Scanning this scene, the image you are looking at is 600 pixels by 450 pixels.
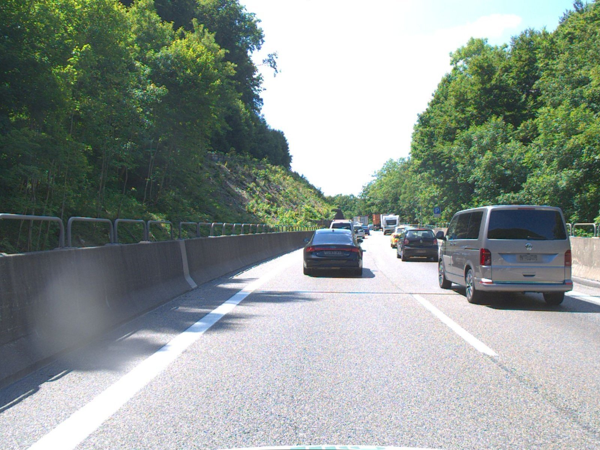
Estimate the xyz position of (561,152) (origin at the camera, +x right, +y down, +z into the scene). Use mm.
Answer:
(14761, -3917, 33956)

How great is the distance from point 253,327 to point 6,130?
22.6m

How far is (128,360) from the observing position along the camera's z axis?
22.4 feet

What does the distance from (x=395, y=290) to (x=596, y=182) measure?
2734 centimetres

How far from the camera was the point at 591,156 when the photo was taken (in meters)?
30.6

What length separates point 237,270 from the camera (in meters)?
20.3

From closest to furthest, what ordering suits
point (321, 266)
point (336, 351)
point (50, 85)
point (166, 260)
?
point (336, 351) → point (166, 260) → point (321, 266) → point (50, 85)

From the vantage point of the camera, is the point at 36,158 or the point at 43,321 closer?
the point at 43,321

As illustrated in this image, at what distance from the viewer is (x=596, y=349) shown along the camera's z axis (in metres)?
7.61

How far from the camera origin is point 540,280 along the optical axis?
11.2 meters

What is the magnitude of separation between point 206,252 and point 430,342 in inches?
389

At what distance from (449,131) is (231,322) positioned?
56938 millimetres

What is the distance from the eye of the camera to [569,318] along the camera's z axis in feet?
33.4

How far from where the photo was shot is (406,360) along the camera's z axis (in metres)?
6.92

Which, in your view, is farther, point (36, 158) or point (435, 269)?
point (36, 158)

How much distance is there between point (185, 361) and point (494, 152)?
47080 mm

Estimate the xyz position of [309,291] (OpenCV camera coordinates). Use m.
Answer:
(0.22, 1.48, 14.16)

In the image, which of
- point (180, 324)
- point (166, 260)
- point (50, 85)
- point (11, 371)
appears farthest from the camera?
point (50, 85)

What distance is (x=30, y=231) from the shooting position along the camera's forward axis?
43.3 m

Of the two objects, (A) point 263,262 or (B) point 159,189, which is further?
(B) point 159,189

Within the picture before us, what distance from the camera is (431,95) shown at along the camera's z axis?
229 ft

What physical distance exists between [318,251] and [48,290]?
11563 millimetres

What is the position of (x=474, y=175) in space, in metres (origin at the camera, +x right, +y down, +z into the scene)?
(14.58, -3.96, 50.40)
